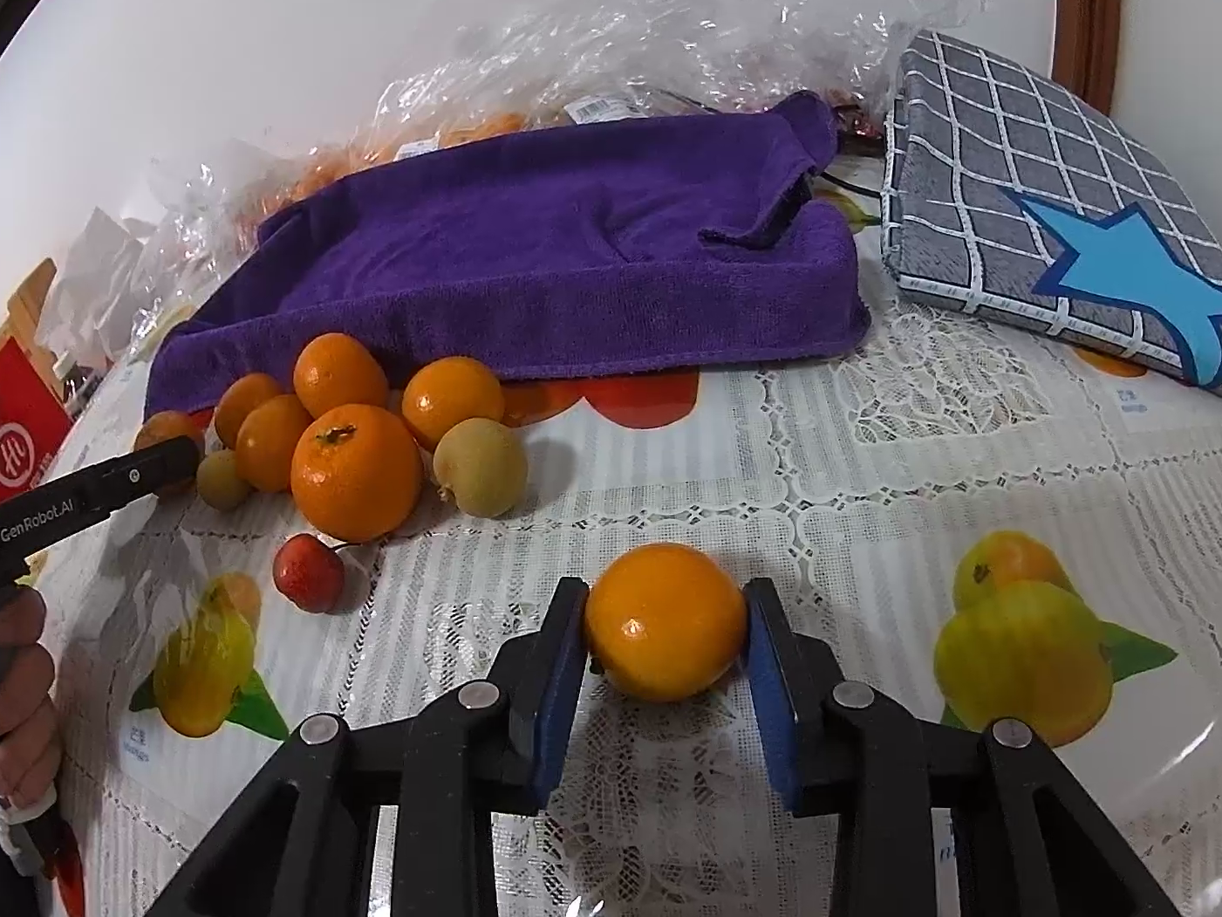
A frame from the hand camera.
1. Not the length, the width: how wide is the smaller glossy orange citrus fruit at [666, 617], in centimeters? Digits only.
3.1
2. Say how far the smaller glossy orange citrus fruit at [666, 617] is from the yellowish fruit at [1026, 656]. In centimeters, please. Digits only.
9.2
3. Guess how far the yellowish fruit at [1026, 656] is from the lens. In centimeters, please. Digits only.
10.5
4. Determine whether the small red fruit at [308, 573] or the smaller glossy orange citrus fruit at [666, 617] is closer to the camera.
smaller glossy orange citrus fruit
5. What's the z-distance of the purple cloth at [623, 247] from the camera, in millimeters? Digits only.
238
